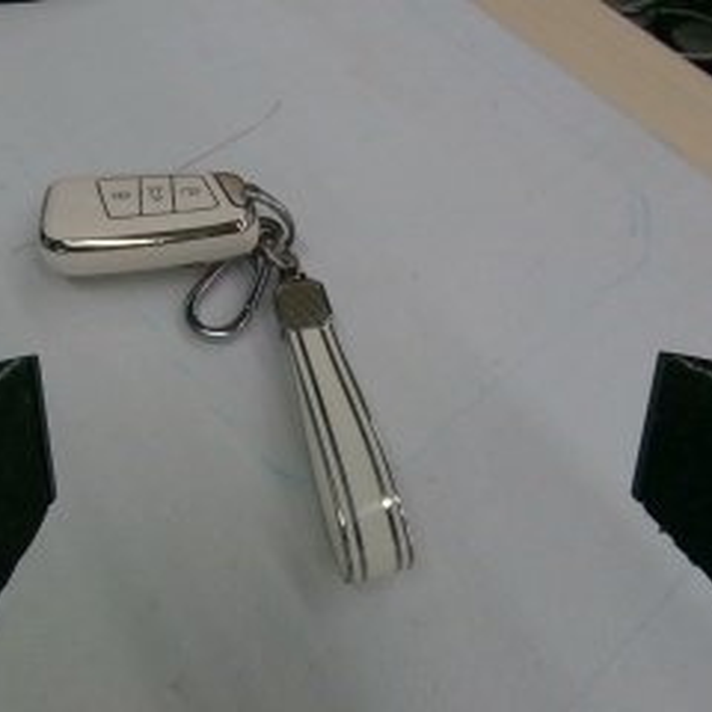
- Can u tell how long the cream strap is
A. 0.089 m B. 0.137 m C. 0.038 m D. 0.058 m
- A. 0.089 m
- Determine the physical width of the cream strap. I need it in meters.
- 0.018 m
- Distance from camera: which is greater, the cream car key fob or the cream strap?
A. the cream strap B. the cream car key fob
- B. the cream car key fob
